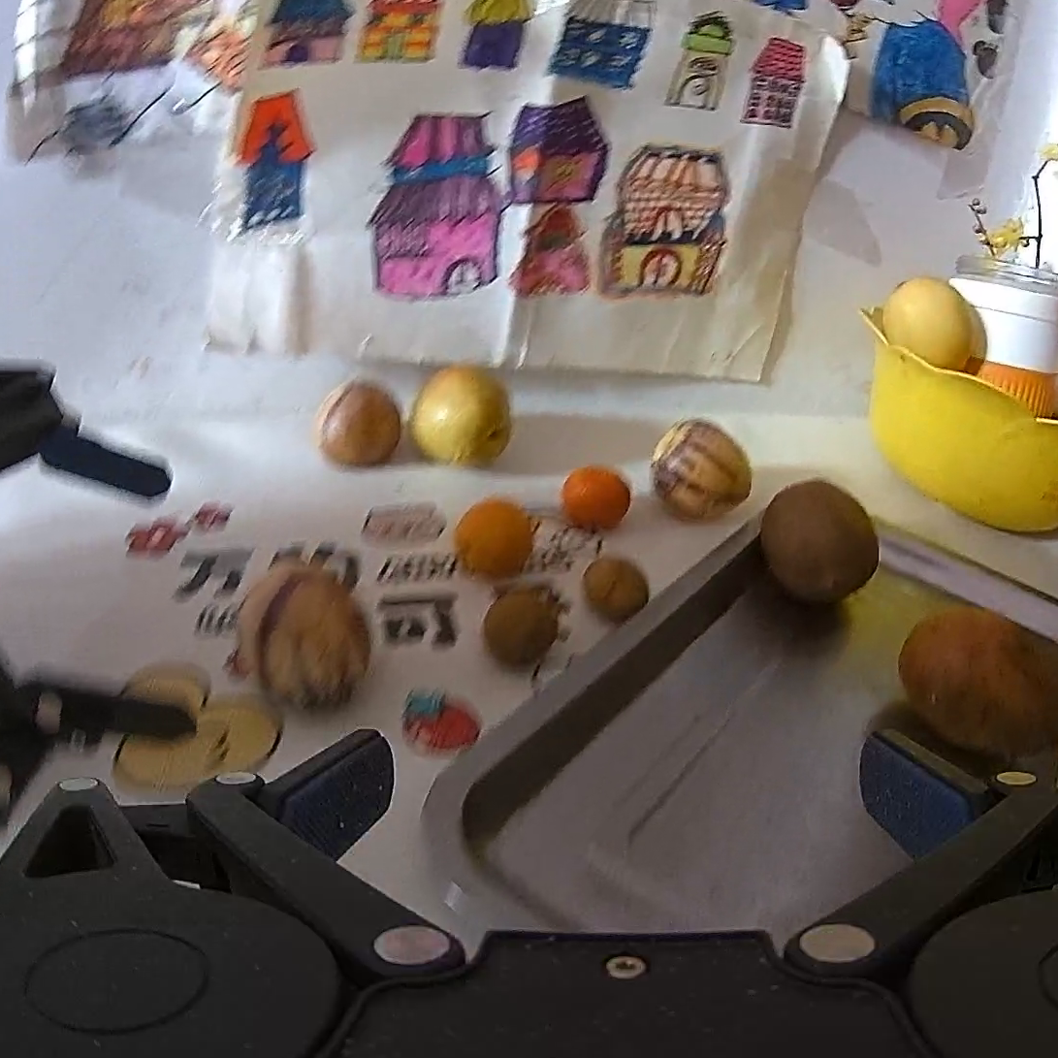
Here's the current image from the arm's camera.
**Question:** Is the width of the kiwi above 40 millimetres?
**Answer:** yep

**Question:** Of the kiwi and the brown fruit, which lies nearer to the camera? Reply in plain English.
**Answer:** Should be the brown fruit.

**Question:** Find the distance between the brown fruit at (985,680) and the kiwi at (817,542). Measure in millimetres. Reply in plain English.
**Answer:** I'd say 102 millimetres.

